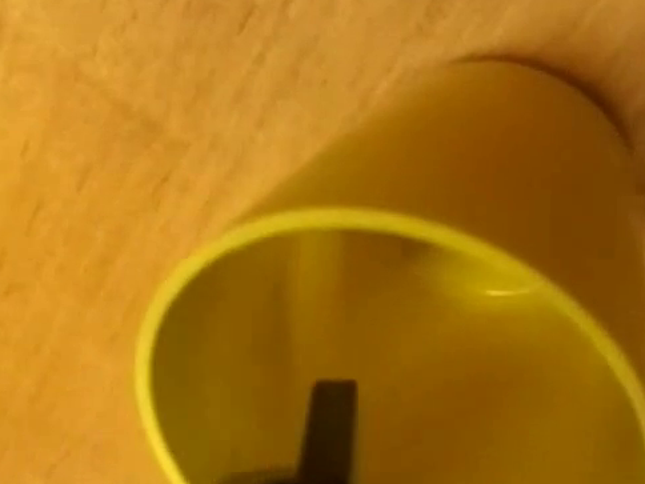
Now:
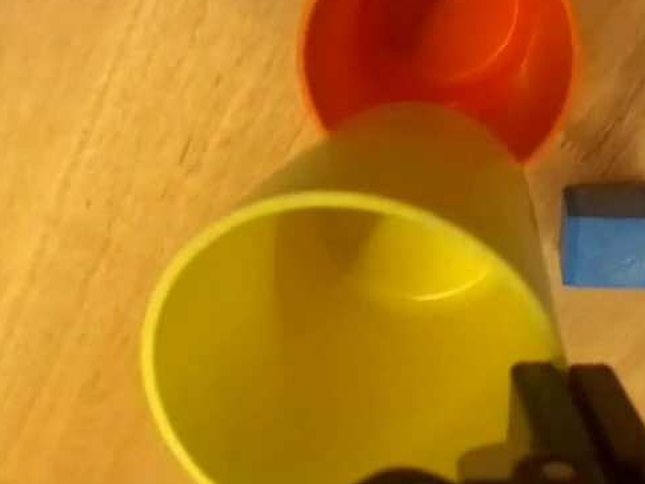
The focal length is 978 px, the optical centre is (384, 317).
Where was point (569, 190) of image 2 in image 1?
out of view
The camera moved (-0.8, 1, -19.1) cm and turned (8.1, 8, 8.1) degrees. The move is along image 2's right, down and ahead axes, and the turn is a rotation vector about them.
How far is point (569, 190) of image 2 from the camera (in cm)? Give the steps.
In image 1: out of view, so can't triangulate
Depth ≈ 36.4 cm
